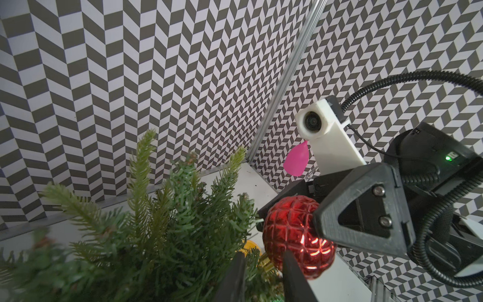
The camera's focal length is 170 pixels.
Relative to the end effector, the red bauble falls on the right.
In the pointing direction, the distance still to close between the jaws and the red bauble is 2.2 centimetres.
